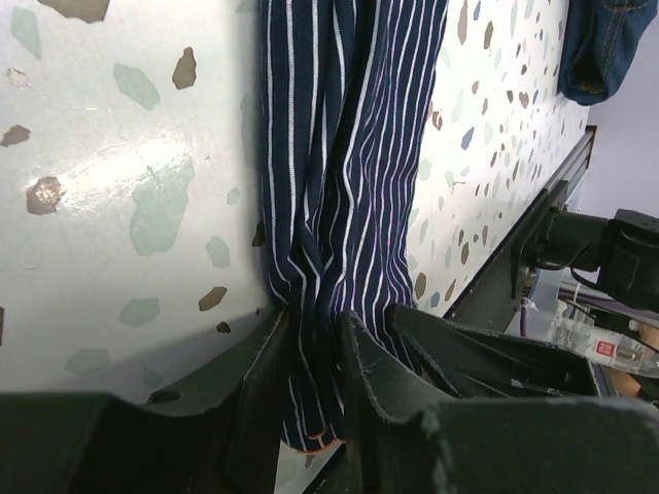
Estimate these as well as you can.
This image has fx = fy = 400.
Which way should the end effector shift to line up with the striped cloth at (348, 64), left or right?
Right, judging by the image.

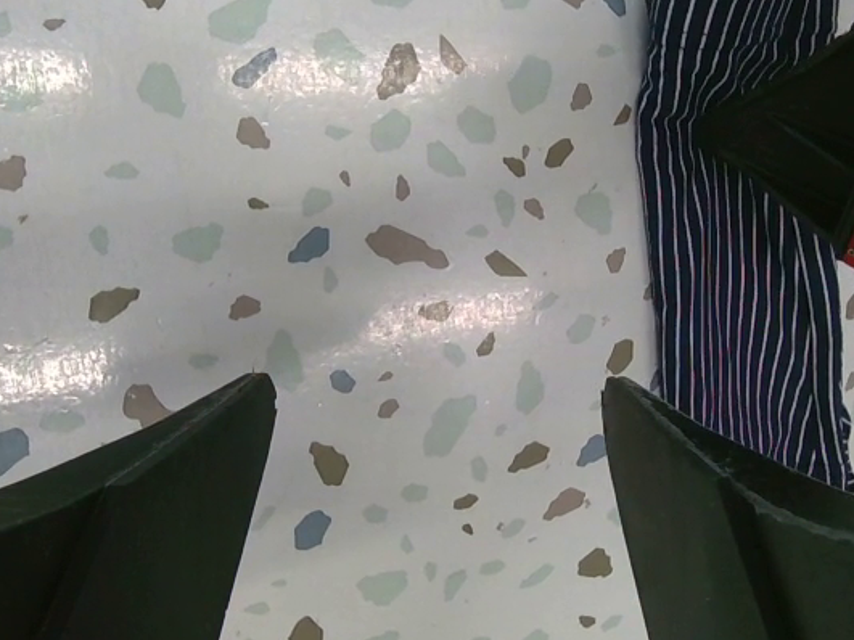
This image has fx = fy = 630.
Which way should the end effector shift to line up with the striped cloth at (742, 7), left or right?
Right, judging by the image.

